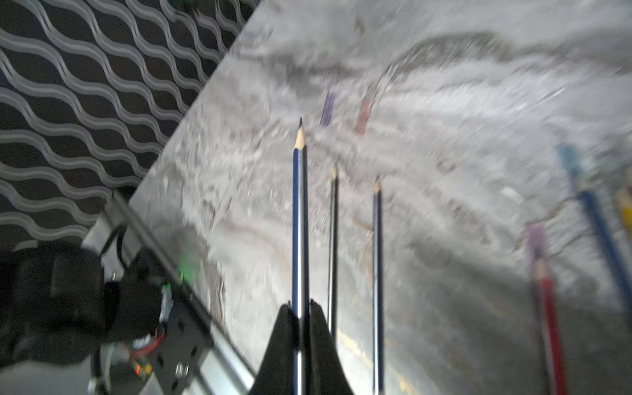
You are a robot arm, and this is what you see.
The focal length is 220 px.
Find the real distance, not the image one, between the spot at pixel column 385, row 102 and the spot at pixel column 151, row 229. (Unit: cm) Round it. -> 41
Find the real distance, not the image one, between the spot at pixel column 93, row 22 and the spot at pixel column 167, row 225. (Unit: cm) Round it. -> 35
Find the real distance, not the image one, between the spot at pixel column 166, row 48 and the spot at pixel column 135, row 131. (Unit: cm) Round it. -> 17
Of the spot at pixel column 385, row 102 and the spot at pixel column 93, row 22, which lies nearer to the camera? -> spot at pixel column 385, row 102
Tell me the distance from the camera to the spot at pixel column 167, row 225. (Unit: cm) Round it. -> 36
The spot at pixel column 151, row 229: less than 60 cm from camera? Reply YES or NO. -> YES
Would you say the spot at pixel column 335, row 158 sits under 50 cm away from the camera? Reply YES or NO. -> YES
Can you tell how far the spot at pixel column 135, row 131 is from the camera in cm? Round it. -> 46
